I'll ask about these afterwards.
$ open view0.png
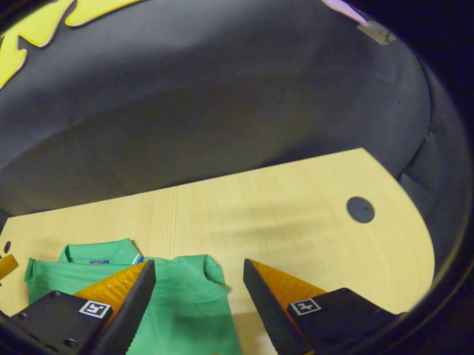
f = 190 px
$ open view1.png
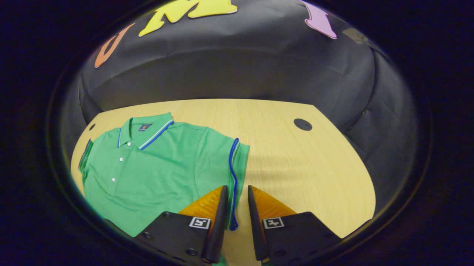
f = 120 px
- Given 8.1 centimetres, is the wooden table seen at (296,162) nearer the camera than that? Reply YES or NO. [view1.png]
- NO
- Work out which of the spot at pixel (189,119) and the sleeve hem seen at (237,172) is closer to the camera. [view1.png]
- the sleeve hem seen at (237,172)
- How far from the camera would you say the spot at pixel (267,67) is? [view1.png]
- 30.0 centimetres
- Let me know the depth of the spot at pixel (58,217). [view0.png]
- 25.7 centimetres
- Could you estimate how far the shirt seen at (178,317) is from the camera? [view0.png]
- 13.7 centimetres
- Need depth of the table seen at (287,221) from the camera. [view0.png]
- 25.4 centimetres
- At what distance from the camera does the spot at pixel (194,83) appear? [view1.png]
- 33.0 centimetres
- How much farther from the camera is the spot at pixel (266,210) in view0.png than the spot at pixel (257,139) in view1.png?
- 3.8 centimetres
